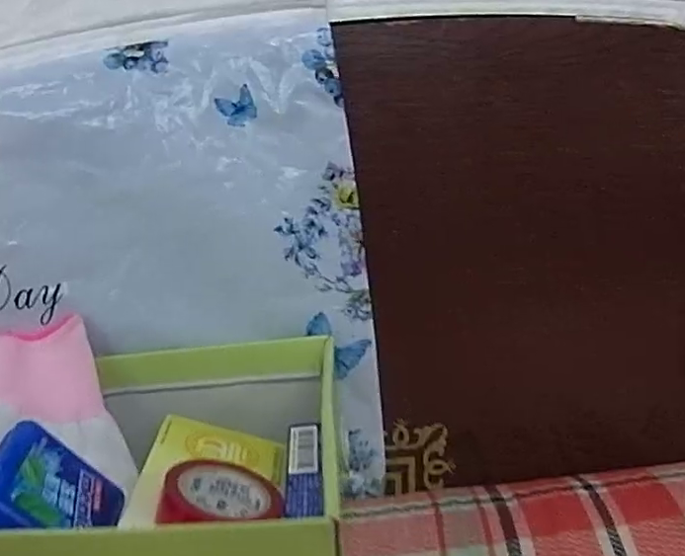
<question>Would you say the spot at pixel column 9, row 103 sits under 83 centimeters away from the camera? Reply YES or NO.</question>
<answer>YES</answer>
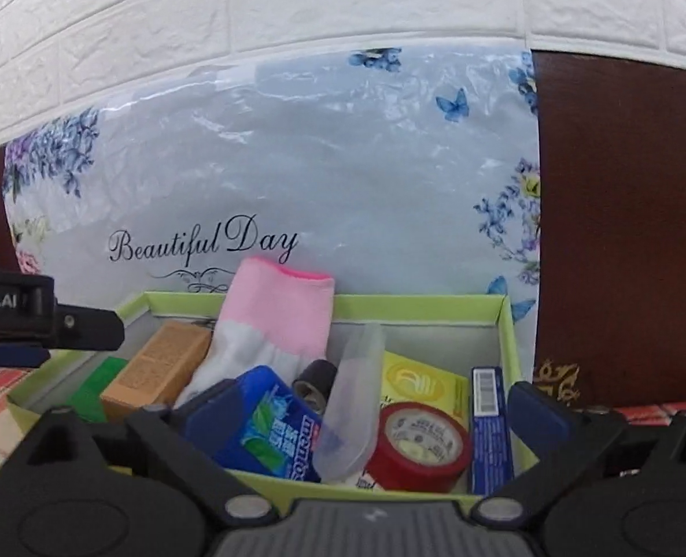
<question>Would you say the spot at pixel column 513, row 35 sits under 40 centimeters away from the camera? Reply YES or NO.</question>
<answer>YES</answer>
